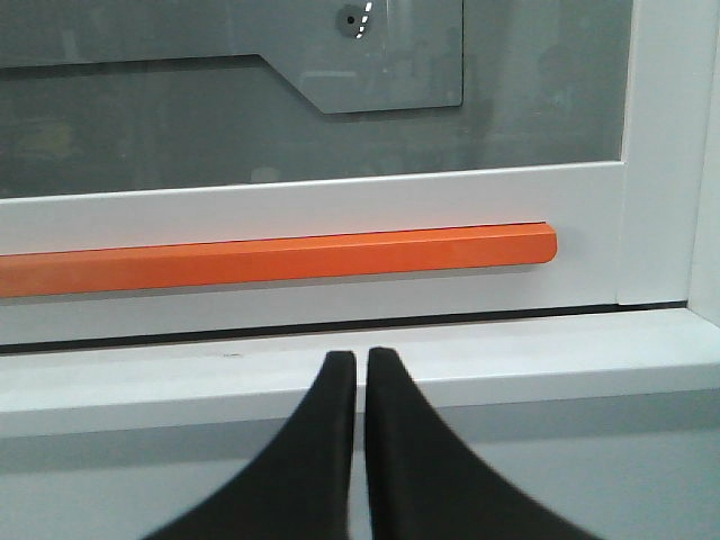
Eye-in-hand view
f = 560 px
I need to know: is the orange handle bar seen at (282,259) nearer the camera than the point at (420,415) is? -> No.
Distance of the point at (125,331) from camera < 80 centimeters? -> Yes.
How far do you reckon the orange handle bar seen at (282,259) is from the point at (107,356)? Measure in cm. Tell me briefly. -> The orange handle bar seen at (282,259) and the point at (107,356) are 13.8 centimeters apart.
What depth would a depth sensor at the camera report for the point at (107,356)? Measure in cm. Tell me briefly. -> In this image, the depth of the point at (107,356) is roughly 37.9 centimeters.
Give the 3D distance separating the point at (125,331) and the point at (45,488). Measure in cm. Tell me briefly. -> The point at (125,331) and the point at (45,488) are 11.0 centimeters apart.
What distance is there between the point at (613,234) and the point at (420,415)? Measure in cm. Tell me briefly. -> The point at (420,415) lies at a distance from the point at (613,234) of about 35.1 centimeters.
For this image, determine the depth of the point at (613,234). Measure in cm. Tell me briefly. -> The point at (613,234) has a depth from the camera of 39.6 centimeters.
